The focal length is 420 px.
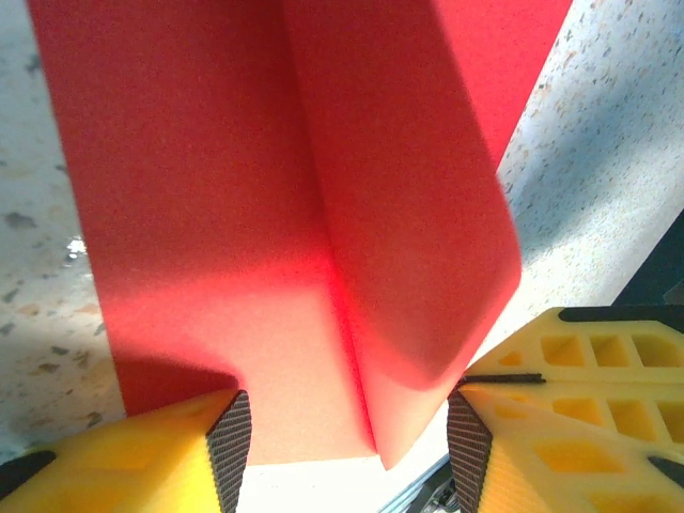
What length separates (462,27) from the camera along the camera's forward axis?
75 mm

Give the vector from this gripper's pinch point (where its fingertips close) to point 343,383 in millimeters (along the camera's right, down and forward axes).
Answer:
(-1, 4, 32)

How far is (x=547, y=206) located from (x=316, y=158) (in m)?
0.122

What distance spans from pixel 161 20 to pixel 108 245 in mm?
28

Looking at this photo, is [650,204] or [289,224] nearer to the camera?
[289,224]

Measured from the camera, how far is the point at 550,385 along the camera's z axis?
10.8 centimetres

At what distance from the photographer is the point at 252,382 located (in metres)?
0.094

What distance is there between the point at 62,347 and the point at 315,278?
4.6 centimetres

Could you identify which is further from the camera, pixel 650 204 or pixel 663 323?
pixel 650 204

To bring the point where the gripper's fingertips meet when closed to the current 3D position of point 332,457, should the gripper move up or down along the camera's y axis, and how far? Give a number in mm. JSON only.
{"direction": "down", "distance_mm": 42}

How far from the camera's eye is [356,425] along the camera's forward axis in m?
0.153

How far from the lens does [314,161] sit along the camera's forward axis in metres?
0.070

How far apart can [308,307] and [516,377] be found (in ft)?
0.201

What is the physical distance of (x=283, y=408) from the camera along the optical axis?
11.0cm

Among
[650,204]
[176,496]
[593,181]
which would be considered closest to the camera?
[176,496]

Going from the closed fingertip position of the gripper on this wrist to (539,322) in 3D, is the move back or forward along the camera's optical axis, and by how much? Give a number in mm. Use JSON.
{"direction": "forward", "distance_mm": 32}

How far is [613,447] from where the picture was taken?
6.4 cm

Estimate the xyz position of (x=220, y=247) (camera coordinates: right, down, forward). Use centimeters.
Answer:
(-1.9, -0.1, 6.7)

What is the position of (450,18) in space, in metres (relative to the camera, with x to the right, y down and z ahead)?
(0.019, -0.042, 0.072)

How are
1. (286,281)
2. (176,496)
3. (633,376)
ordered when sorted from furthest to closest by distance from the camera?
(633,376), (286,281), (176,496)

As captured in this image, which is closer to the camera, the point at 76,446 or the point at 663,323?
the point at 76,446

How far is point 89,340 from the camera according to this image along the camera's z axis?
6.0 cm

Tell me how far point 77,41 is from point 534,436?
82mm

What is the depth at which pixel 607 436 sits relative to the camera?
6.6 cm

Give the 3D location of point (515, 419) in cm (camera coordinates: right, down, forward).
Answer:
(3.1, 2.9, 7.3)

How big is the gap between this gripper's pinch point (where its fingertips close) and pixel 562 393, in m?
0.057
